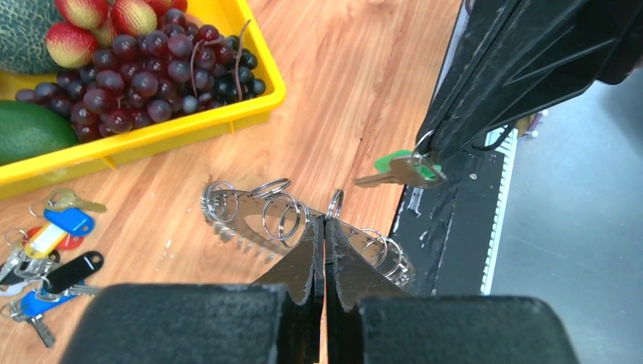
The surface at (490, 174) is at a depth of 42.1 centimeters.
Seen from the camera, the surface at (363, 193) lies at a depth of 38.4 centimeters.
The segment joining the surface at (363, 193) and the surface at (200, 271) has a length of 19.4 centimeters.
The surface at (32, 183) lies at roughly 30.4 centimeters from the camera.
